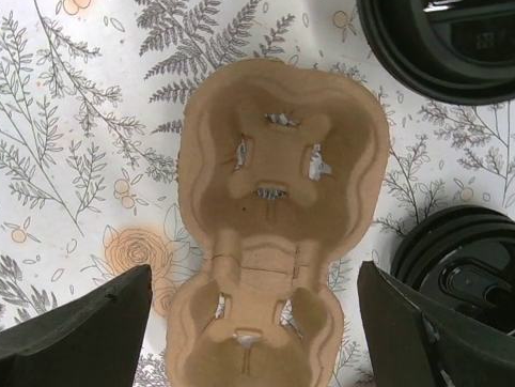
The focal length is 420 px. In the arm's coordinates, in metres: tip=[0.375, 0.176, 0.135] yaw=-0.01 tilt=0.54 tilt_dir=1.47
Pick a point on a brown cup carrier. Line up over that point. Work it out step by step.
Brown cup carrier: pixel (271, 223)
Where the gripper would land: (248, 188)
Error right in the picture: about 0.013 m
Error up in the picture: about -0.014 m
Picture right, in the arm's axes = (cos(yaw), sin(yaw)) = (cos(-0.01), sin(-0.01)) = (1.000, -0.010)
Picture up, in the arm's axes = (-sin(yaw), cos(yaw)) = (0.010, 1.000)
Move = error right * picture right + error up * picture up = 0.013 * (1.000, -0.010) + (-0.014) * (0.010, 1.000) = (0.013, -0.014) m
Target = tip + move = (0.375, 0.176) + (0.013, -0.014) = (0.388, 0.162) m
Length of the move = sqrt(0.013^2 + (-0.014)^2) = 0.019 m
Lined up before the move (within 0.02 m)? 0.019 < 0.02, so yes
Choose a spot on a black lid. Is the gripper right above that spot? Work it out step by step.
Black lid: pixel (468, 258)
Where the gripper would land: (248, 188)
Error right in the picture: about 0.132 m
Error up in the picture: about -0.038 m
Picture right, in the arm's axes = (cos(yaw), sin(yaw)) = (cos(-0.01), sin(-0.01)) = (1.000, -0.010)
Picture up, in the arm's axes = (-sin(yaw), cos(yaw)) = (0.010, 1.000)
Move = error right * picture right + error up * picture up = 0.132 * (1.000, -0.010) + (-0.038) * (0.010, 1.000) = (0.132, -0.039) m
Target = tip + move = (0.375, 0.176) + (0.132, -0.039) = (0.507, 0.137) m
Length of the move = sqrt(0.132^2 + (-0.039)^2) = 0.138 m
Lined up (within 0.02 m)? 0.138 >= 0.02, so no
